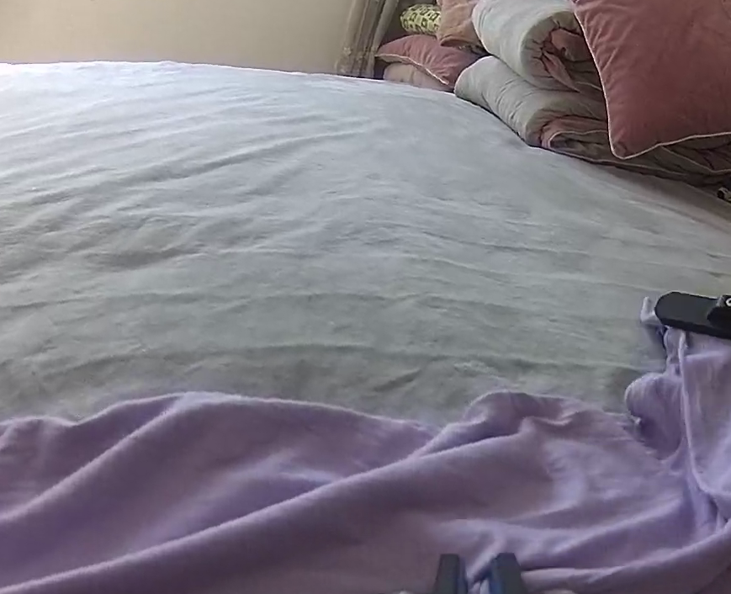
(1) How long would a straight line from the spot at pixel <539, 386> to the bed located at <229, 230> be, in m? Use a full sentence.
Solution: The spot at pixel <539, 386> and the bed located at <229, 230> are 0.22 m apart.
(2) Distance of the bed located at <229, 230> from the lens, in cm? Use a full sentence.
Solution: Along the camera's viewing axis, the bed located at <229, 230> is 39 cm out.
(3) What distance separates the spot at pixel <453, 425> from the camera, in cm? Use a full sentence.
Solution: In camera coordinates, the spot at pixel <453, 425> has a depth of 21 cm.
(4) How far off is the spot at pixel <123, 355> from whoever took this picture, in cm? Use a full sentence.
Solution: The spot at pixel <123, 355> appears at a camera distance of 24 cm.
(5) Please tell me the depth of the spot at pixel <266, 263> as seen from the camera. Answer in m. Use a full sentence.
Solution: Relative to the camera, the spot at pixel <266, 263> sits at a depth of 0.35 m.
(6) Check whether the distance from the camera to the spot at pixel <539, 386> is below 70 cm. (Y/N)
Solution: Y
